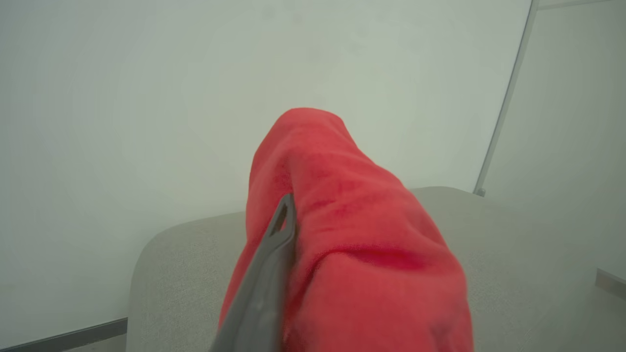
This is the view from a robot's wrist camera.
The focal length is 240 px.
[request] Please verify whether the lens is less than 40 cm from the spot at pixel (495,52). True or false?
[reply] false
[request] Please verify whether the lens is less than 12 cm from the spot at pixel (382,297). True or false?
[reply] true
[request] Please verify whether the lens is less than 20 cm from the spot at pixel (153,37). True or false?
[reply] false
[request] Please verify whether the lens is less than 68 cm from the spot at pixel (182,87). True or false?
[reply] true
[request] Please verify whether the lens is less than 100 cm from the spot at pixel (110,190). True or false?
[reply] true
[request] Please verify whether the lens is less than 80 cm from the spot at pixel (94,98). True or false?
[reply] true
